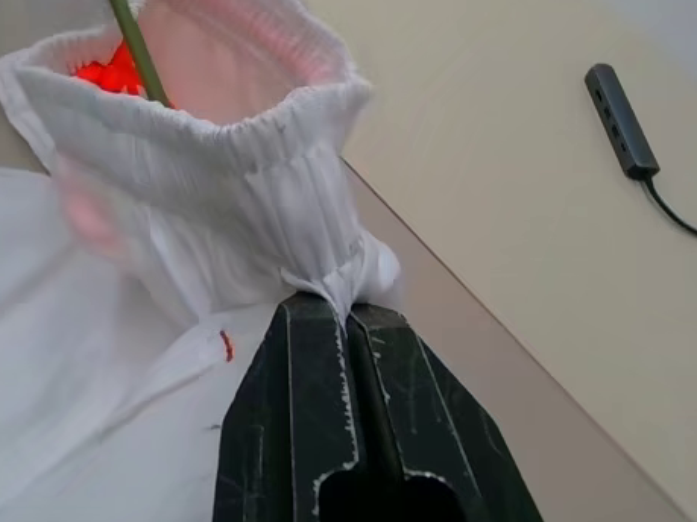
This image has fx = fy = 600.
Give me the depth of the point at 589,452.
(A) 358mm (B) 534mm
(A) 358mm
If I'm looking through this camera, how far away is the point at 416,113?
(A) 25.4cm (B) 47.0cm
(B) 47.0cm
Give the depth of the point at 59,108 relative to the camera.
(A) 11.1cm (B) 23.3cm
(A) 11.1cm
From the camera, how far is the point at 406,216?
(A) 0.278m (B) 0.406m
(B) 0.406m
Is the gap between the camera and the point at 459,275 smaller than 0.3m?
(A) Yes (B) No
(B) No
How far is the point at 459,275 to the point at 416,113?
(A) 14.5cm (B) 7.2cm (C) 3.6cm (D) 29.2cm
(A) 14.5cm
